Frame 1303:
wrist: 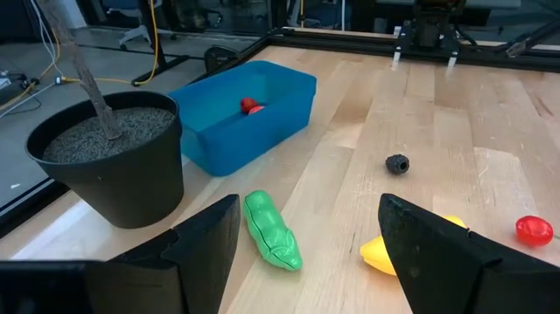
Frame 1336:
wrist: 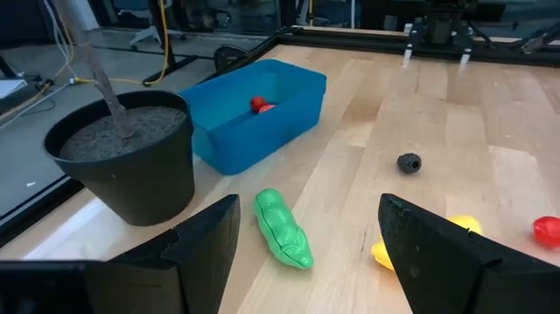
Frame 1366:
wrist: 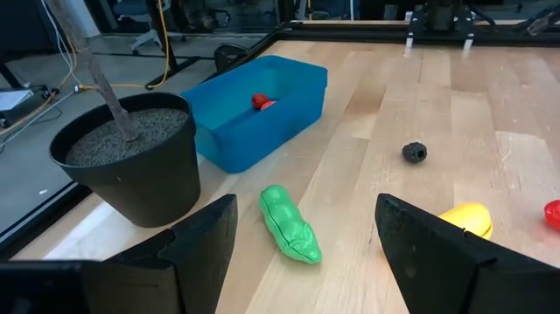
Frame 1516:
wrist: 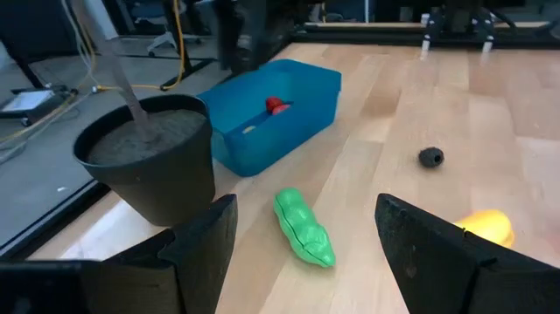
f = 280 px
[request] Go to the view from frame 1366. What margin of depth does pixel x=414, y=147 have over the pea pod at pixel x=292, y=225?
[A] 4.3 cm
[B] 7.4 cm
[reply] B
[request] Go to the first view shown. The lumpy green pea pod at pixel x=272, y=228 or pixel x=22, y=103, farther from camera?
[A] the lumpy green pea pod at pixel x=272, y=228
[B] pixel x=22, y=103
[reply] B
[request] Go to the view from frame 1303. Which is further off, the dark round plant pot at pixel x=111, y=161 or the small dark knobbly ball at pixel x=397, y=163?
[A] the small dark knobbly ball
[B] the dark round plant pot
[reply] A
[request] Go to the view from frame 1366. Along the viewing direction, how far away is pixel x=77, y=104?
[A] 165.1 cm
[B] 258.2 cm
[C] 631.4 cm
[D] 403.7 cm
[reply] B
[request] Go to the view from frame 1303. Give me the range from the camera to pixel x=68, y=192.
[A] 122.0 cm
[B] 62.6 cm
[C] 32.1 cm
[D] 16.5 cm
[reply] C
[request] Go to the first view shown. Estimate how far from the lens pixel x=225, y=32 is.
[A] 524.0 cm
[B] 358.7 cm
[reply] B
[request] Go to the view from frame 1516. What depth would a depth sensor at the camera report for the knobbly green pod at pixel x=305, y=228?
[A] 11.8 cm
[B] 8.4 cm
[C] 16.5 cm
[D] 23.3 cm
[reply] D
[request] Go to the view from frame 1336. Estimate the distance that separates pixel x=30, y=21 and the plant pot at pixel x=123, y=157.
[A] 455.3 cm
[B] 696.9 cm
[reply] A
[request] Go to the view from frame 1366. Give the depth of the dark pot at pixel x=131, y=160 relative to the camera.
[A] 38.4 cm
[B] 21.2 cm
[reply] B
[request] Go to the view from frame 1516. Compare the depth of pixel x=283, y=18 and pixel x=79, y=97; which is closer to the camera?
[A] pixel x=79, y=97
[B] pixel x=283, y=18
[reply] B
